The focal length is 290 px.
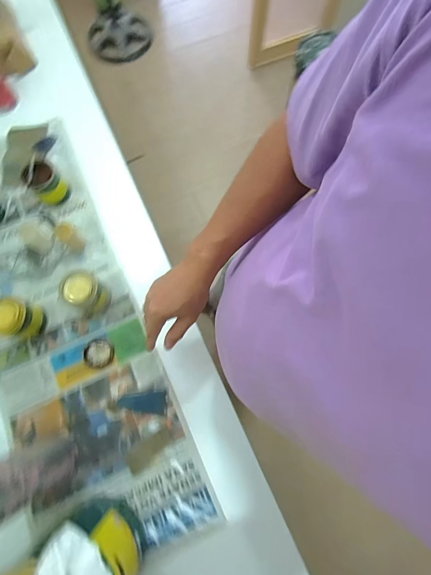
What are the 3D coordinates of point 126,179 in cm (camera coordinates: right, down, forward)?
(-21.1, -25.7, 69.1)

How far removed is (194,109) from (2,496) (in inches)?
75.08

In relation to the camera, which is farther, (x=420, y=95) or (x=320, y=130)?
(x=320, y=130)

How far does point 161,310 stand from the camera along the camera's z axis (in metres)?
0.419

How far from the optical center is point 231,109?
5.663 feet

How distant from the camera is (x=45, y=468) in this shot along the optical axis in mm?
423

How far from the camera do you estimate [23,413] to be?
54.7cm

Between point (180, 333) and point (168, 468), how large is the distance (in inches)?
10.89

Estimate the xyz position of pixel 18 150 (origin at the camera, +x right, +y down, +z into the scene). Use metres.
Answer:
(-0.479, -0.331, 0.702)

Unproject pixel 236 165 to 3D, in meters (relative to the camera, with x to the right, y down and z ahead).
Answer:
(0.115, -0.680, 1.610)

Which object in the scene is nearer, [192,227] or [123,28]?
[192,227]

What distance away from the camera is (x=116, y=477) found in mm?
517

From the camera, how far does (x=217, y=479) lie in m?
0.522

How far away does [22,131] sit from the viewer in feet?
2.340

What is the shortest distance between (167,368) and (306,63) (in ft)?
5.220

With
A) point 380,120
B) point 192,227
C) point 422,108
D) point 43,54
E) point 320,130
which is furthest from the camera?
point 192,227

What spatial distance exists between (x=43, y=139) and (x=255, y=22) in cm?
153.2

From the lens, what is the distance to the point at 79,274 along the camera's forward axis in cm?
54.5

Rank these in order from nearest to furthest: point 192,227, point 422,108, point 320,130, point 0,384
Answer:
point 422,108
point 320,130
point 0,384
point 192,227

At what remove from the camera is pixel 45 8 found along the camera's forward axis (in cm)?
74.8

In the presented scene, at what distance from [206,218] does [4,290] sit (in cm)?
105.0

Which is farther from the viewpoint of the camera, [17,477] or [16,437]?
[16,437]

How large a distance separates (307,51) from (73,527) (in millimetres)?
1843
